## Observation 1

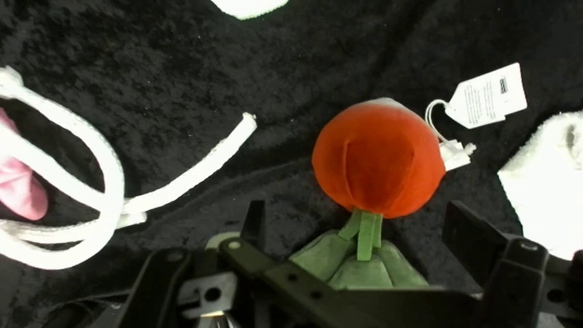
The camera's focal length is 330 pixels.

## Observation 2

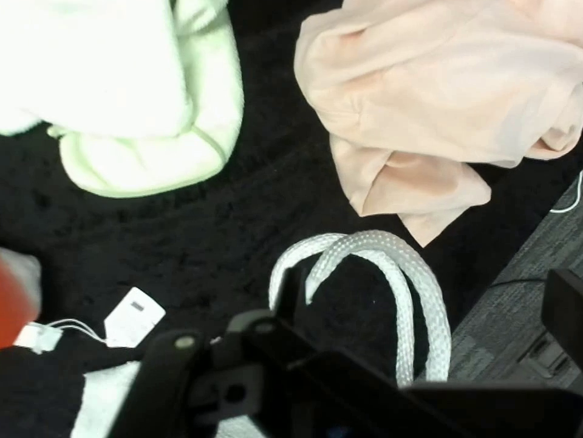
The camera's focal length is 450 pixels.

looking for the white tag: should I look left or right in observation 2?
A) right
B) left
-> B
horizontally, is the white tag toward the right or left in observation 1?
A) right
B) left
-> A
